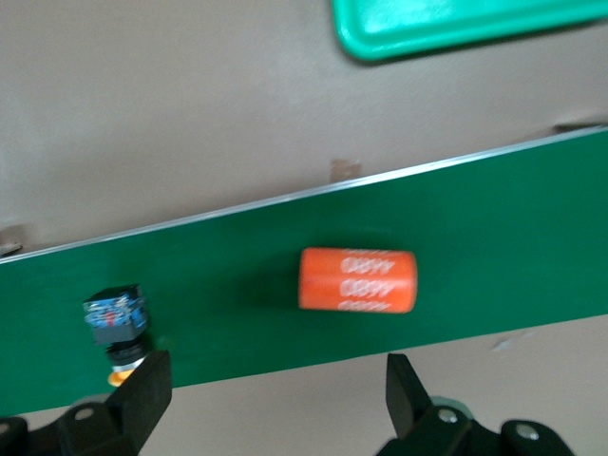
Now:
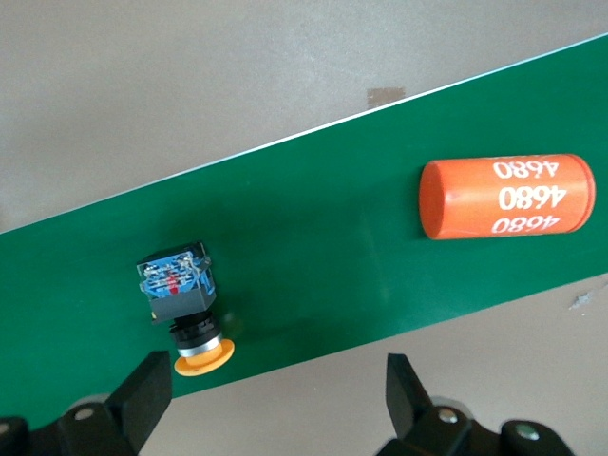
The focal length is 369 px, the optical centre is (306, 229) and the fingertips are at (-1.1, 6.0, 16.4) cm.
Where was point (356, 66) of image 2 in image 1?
[322, 142]
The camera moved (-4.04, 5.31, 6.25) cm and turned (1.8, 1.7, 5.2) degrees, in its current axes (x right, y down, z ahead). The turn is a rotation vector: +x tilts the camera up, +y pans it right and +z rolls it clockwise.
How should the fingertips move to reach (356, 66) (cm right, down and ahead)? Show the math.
In image 1: (322, 142)
Lens distortion: small
Corrected for the turn = (322, 142) rotated by (-1.8, -1.7, -5.2) degrees = (304, 154)
Disparity in y = 154 - 66 = 88 px
Pixels from centre = 154 - 229 = -75 px
Depth = (focal length * move down - pixels from centre * move ahead) / disparity = (369 * 5.31 - (-75) * 6.25) / 88 = (1959.39 - (-468.75)) / 88 = 2428.14 / 88 = 27.6 cm
Right of the camera = (x - centre x) * depth / focal length = (356 - 306) * 27.6 / 369 = 3.7 cm
Down from the camera = (y - centre y) * depth / focal length = (66 - 229) * 27.6 / 369 = -12.2 cm
Offset = (right, down, depth) - fingertips = (3.7, -12.2, 27.6) - (-1.1, 6.0, 16.4) = (4.8, -18.2, 11.2) cm
Is that point where the fingertips would close? no
